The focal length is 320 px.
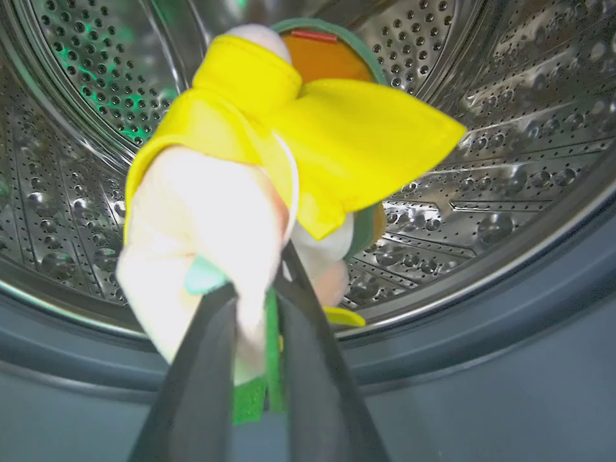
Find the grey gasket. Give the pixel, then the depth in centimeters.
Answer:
[564, 307], 12.6 centimeters

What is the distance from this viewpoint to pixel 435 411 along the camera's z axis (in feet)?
0.432

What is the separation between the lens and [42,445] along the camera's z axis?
4.07 inches

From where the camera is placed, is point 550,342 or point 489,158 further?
point 489,158

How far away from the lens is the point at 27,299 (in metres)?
0.133

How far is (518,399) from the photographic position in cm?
12.0

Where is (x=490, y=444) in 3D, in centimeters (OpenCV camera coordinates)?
(6.3, 7.4, 11.6)

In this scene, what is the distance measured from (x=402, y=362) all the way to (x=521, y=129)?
0.267 meters

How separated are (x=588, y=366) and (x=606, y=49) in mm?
298

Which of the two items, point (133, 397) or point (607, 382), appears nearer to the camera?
point (607, 382)

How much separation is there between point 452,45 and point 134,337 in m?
0.434

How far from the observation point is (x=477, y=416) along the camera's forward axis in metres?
0.124

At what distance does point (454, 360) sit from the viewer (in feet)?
0.464

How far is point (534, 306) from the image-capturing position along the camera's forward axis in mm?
133

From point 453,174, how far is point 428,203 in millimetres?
37

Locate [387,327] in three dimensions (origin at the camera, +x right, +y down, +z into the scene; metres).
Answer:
(0.039, 0.049, 0.167)

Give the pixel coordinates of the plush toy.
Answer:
(255,154)

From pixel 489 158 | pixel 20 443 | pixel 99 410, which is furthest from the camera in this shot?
pixel 489 158

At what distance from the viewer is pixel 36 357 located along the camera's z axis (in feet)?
0.411
